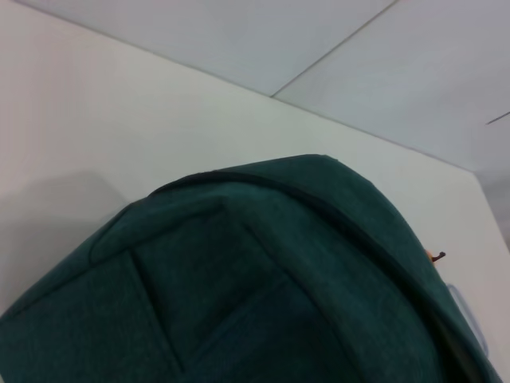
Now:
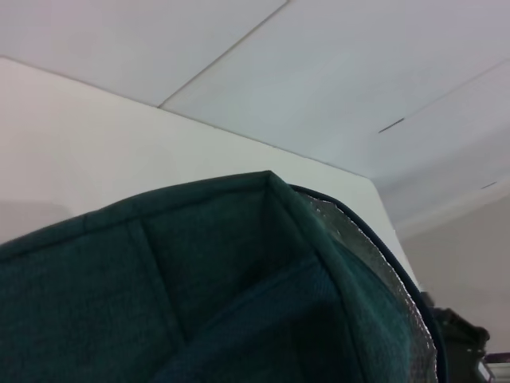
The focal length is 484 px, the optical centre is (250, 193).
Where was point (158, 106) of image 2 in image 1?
[271, 95]
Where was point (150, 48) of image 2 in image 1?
[269, 40]
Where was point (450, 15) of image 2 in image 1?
out of view
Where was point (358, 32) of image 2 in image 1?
[472, 20]
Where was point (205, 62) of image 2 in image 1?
[317, 53]
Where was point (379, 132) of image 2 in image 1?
[487, 124]
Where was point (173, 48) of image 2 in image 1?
[290, 39]
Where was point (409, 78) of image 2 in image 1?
out of view
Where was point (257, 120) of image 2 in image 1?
[361, 110]
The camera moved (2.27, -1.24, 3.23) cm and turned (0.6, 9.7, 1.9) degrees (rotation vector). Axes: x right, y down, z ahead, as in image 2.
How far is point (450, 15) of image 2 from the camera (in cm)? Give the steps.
Match in image 1: out of view, so can't triangulate
Depth by eye ≈ 50.8 cm
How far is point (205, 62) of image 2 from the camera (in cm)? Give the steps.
Match in image 1: (317, 53)
Lens distortion: small
Corrected for the turn = (317, 53) rotated by (-0.6, -9.7, -1.9) degrees = (230, 59)
Parallax in x = 230 - 205 = 25 px
Pixels from centre = 230 - 250 = -20 px
Depth = (focal length * move right - pixels from centre * move ahead) / parallax = (484 * 2.27 - (-20) * 3.23) / 25 = (1098.68 - (-64.6)) / 25 = 1163.28 / 25 = 46.5 cm
